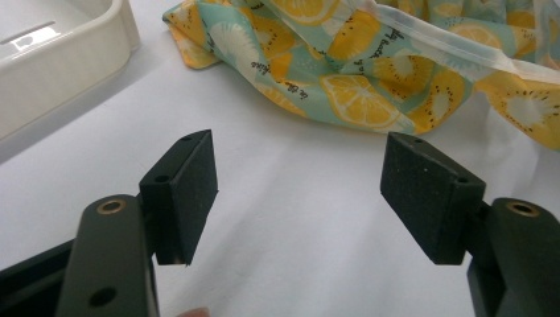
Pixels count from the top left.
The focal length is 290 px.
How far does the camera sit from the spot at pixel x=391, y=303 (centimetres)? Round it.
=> approximately 13 cm
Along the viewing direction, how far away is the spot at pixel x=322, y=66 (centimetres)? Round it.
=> approximately 19 cm
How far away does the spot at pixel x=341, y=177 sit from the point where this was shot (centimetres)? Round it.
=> approximately 17 cm
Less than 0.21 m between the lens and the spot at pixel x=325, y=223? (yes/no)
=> yes
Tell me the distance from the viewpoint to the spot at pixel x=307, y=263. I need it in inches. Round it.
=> approximately 5 in
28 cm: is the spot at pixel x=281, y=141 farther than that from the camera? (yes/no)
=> no
